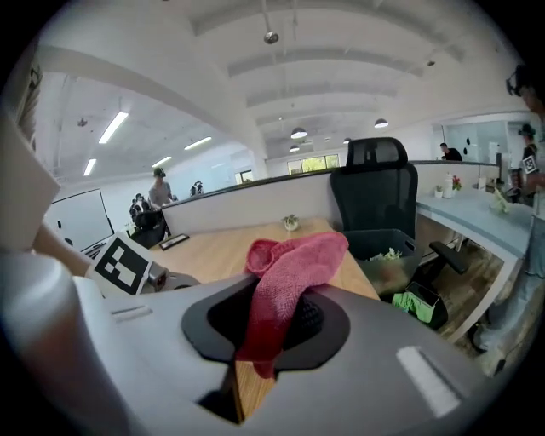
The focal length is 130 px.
Input: Tell me which of the black chair located at (375, 192) and the pink cloth located at (289, 264) sits nearer to the lens.
Output: The pink cloth
Input: Tell me which of the spot at (202, 250) and the spot at (197, 130) sits nearer to the lens.
Output: The spot at (202, 250)
Input: Tell me which of the spot at (248, 128) and the spot at (293, 123) sits nearer to the lens.
Output: The spot at (248, 128)
